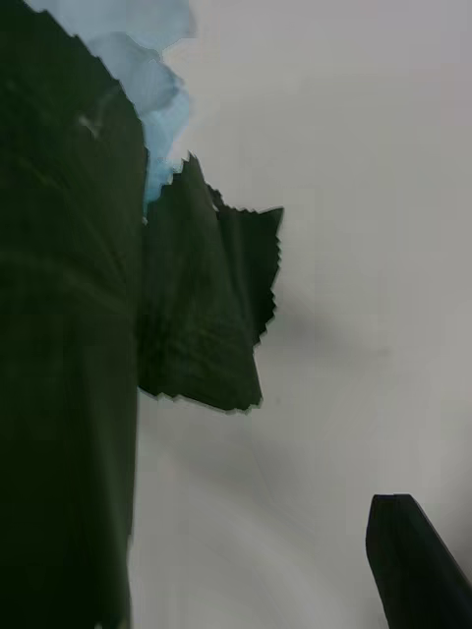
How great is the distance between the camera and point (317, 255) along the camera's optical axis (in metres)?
0.163

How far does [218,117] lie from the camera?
0.178m

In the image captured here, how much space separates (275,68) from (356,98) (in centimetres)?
3.9

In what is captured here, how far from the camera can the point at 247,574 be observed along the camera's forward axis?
0.552 feet

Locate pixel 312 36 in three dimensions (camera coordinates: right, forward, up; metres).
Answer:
(0.035, 0.166, 0.121)

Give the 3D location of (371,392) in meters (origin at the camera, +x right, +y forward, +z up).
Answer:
(0.056, 0.155, -0.031)

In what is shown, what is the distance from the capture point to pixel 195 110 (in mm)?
181

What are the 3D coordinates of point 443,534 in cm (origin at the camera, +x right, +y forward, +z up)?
(8.2, 14.7, -8.4)

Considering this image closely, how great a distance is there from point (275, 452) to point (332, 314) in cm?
6.4

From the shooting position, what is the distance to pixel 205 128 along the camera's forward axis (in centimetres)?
18.0

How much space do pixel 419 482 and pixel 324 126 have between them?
150 millimetres

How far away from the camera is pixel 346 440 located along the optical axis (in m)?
0.158

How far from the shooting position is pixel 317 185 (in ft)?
0.538

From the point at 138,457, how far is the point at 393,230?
0.154 meters

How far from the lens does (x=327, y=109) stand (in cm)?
16.3

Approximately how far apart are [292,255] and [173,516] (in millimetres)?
132

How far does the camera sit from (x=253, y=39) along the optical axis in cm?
17.4

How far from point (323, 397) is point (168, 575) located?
11.2cm
